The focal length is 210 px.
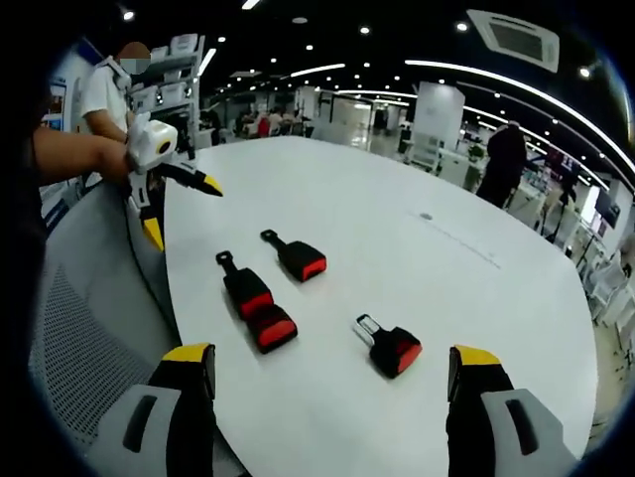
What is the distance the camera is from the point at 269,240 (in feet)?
1.300

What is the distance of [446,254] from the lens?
41.7cm

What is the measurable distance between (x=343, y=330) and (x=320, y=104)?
20.303 ft

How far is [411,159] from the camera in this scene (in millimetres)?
3052

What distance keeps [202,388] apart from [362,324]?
0.231 metres

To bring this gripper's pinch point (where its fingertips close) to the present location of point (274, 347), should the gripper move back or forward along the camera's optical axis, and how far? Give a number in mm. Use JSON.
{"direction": "forward", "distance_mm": 95}

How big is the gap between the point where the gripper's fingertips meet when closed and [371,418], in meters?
0.135

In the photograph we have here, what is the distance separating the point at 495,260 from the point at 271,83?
713.2 cm

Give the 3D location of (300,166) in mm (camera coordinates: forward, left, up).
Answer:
(876, 104, 348)

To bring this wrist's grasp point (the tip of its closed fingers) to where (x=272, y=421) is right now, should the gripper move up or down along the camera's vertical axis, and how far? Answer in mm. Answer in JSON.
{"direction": "down", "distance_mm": 116}

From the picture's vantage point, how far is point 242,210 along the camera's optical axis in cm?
50.2

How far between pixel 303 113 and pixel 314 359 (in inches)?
256.20

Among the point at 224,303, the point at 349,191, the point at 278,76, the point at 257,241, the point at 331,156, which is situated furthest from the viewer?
the point at 278,76

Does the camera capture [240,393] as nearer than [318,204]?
Yes

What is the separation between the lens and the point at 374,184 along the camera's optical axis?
2.481ft

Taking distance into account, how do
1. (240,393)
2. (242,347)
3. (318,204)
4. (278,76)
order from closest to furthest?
1. (240,393)
2. (242,347)
3. (318,204)
4. (278,76)

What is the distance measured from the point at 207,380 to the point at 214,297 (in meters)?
0.228

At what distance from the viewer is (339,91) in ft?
17.038

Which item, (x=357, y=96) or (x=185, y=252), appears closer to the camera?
(x=185, y=252)

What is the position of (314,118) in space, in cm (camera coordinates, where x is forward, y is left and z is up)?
(523.4, 28.0, 362.2)

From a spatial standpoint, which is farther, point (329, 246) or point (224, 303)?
point (329, 246)

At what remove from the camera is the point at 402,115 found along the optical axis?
473.8cm

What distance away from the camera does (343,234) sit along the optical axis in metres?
0.446

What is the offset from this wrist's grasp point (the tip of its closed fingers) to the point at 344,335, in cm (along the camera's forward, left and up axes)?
(12.7, -2.3, -5.2)

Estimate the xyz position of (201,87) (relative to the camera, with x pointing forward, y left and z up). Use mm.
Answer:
(4001, 3497, 4531)

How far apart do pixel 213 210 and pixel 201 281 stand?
0.266m

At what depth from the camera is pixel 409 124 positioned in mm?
4579
